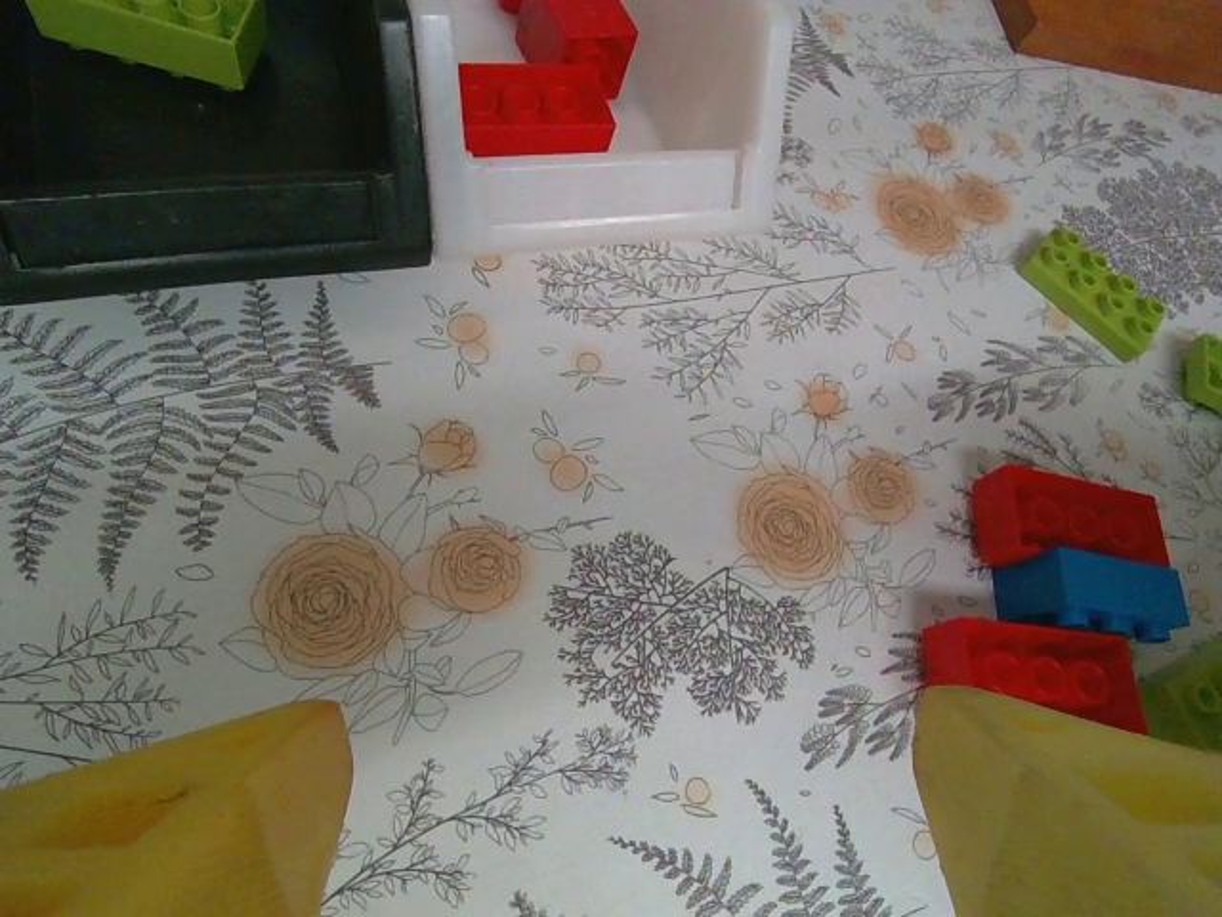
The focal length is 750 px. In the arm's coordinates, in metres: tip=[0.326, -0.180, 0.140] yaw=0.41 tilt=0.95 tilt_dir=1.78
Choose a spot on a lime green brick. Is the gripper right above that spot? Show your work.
Lime green brick: pixel (1066, 272)
Spot straight below the gripper: (509, 787)
Error right in the picture ~ 0.234 m
Error up in the picture ~ 0.212 m
Picture right, in the arm's axes = (cos(yaw), sin(yaw)) = (cos(0.41), sin(0.41)) = (0.917, 0.399)
Picture up, in the arm's axes = (-sin(yaw), cos(yaw)) = (-0.399, 0.917)
Move = error right * picture right + error up * picture up = 0.234 * (0.917, 0.399) + 0.212 * (-0.399, 0.917) = (0.130, 0.288) m
New position = tip + move = (0.326, -0.180) + (0.130, 0.288) = (0.456, 0.108) m
Length of the move = sqrt(0.130**2 + 0.288**2) = 0.316 m
Lined up (within 0.02 m)? 0.316 >= 0.02, so no
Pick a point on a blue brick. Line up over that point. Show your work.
Blue brick: pixel (1066, 587)
Spot straight below the gripper: (509, 787)
Error right in the picture ~ 0.169 m
Error up in the picture ~ 0.057 m
Picture right, in the arm's axes = (cos(yaw), sin(yaw)) = (cos(0.41), sin(0.41)) = (0.917, 0.399)
Picture up, in the arm's axes = (-sin(yaw), cos(yaw)) = (-0.399, 0.917)
Move = error right * picture right + error up * picture up = 0.169 * (0.917, 0.399) + 0.057 * (-0.399, 0.917) = (0.132, 0.120) m
New position = tip + move = (0.326, -0.180) + (0.132, 0.120) = (0.458, -0.060) m
Length of the move = sqrt(0.132**2 + 0.120**2) = 0.178 m
Lined up before the move (within 0.02 m)? 0.178 >= 0.02, so no
